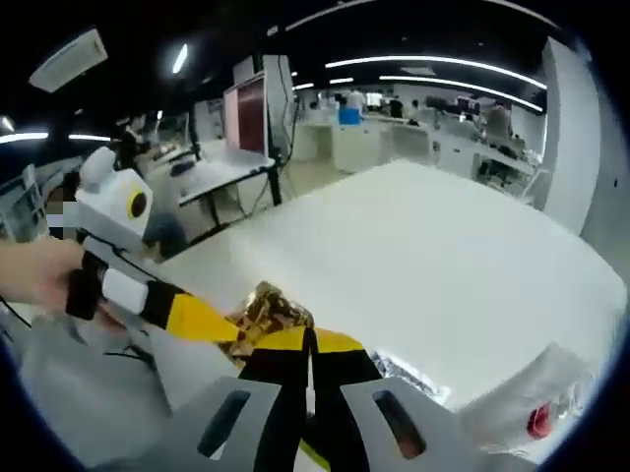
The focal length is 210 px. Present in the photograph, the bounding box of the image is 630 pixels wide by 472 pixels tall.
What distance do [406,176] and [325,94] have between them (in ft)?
14.71

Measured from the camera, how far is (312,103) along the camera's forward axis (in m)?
4.17

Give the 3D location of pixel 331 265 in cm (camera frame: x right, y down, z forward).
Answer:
(3.6, 5.0, 37.6)

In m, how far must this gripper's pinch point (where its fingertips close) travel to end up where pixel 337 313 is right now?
0.17

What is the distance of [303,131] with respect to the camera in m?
3.15

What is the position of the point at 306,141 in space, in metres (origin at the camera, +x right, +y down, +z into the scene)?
(-0.080, -1.621, 3.256)

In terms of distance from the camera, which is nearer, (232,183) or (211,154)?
(232,183)

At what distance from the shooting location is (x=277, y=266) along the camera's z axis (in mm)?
382

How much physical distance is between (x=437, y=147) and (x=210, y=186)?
2228 millimetres

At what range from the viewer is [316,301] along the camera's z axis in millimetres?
311

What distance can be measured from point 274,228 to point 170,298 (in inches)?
15.60

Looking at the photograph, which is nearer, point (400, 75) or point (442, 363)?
point (442, 363)

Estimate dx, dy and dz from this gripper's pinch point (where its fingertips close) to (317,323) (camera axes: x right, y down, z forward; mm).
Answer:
(-3, 66, 150)

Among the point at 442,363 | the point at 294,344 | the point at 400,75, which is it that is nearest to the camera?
the point at 294,344

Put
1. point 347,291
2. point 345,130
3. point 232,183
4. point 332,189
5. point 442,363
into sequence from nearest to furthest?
point 442,363, point 347,291, point 232,183, point 332,189, point 345,130

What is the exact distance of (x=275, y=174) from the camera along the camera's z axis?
0.71 metres

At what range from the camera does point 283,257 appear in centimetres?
40.6

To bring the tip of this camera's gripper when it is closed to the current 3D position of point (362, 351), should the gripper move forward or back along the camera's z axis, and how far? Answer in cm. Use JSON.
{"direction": "back", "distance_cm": 4.8}

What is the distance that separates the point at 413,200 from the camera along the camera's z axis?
573mm

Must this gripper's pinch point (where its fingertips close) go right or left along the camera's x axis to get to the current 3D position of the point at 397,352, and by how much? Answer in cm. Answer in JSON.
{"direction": "right", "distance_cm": 9.9}

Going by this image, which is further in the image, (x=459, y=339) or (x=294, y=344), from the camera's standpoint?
(x=459, y=339)

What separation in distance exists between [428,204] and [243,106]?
61.5cm

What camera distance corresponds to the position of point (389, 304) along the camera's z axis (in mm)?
290

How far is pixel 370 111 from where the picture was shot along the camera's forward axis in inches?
158.84

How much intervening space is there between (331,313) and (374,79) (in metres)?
5.12

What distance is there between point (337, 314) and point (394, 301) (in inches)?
3.58

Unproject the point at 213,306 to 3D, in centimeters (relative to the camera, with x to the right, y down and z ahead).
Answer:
(-16.5, 11.6, 31.0)
